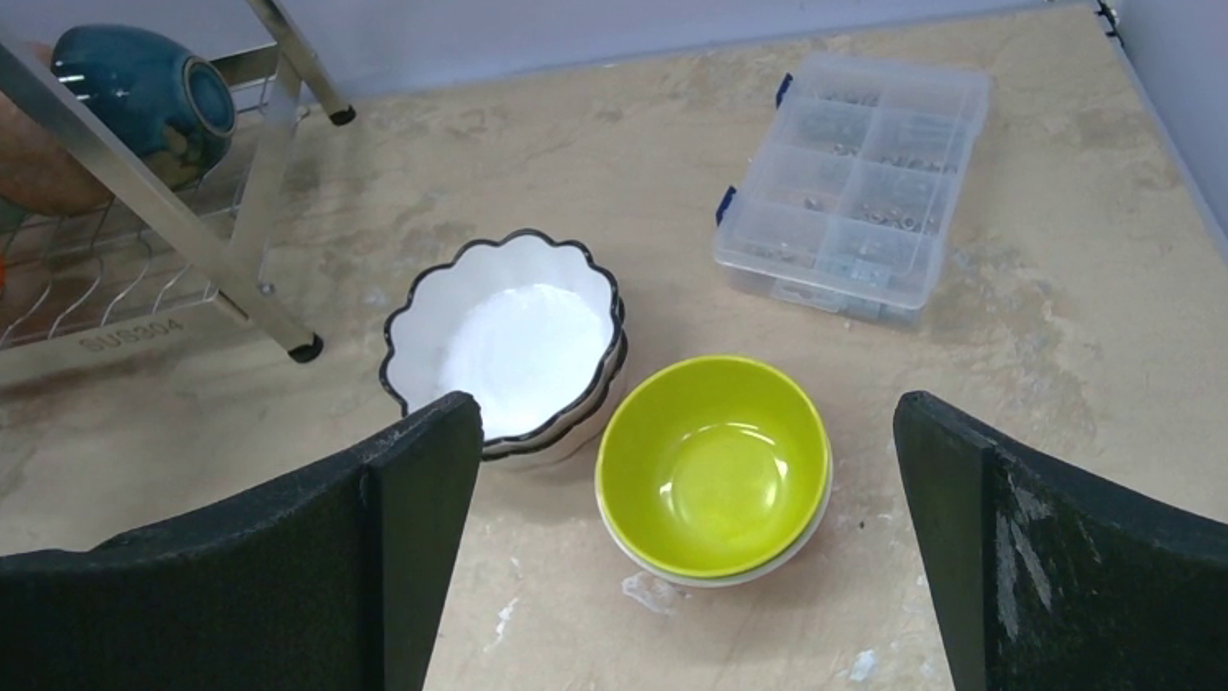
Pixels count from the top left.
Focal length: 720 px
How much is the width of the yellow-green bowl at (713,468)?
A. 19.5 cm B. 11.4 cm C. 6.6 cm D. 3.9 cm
B
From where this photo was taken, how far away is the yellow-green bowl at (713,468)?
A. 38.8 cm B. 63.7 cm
A
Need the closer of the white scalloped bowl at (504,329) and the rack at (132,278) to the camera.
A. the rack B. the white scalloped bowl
B
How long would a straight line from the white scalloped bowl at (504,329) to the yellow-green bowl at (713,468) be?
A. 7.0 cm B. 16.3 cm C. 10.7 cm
B
